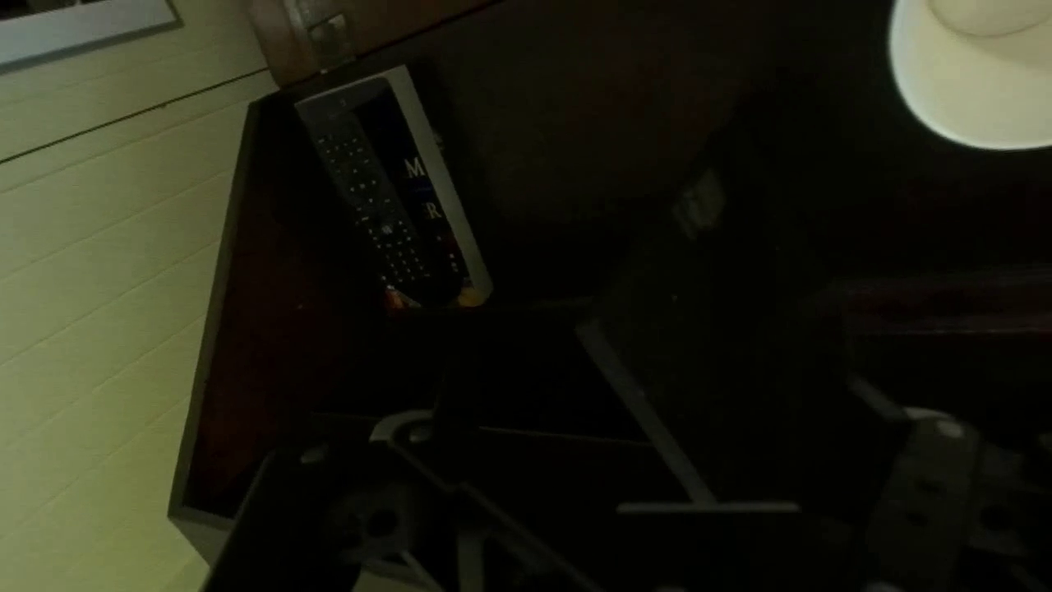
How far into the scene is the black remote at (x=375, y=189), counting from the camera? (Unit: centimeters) The black remote at (x=375, y=189) sits about 45.3 cm away.
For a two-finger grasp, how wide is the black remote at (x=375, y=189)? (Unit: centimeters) I'd estimate 8.4 cm.
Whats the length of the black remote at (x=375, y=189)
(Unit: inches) I'd guess 7.3 in.
